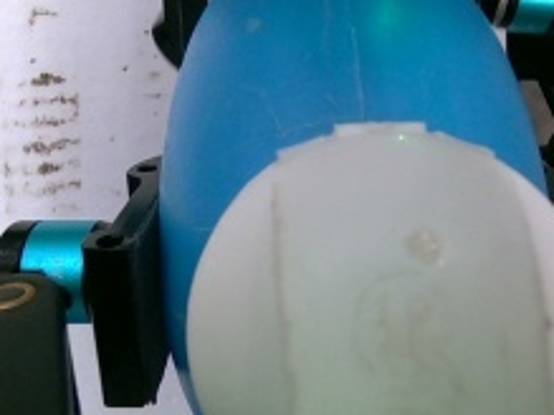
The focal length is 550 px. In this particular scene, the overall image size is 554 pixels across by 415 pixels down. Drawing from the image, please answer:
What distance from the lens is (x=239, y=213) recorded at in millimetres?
61

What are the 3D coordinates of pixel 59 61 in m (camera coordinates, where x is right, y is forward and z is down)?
(-0.111, 0.280, -0.075)

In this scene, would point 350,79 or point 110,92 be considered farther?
point 110,92

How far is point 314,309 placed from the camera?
5.4 centimetres

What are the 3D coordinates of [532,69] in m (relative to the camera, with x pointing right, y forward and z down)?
(0.217, 0.455, -0.117)

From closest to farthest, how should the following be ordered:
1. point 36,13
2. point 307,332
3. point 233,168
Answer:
point 307,332 → point 233,168 → point 36,13

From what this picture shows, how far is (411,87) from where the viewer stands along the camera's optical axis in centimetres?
7.2

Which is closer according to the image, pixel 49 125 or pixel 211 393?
pixel 211 393

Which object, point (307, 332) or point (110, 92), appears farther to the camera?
point (110, 92)

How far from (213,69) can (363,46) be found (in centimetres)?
2.2

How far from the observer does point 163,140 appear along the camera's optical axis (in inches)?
11.20

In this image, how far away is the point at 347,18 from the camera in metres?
0.077

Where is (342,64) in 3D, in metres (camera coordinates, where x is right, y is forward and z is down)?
(0.009, 0.074, -0.019)

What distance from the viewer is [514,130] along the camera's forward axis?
7.6 cm

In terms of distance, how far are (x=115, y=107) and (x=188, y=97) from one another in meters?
0.214

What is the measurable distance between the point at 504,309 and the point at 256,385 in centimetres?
2.6

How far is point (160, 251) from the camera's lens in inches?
3.50

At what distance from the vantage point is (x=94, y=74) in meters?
0.281

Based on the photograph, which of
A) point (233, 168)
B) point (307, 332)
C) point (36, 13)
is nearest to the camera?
point (307, 332)

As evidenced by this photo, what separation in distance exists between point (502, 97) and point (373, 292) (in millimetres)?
40

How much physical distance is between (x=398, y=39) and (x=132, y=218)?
49 mm

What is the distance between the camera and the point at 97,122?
28.3 cm
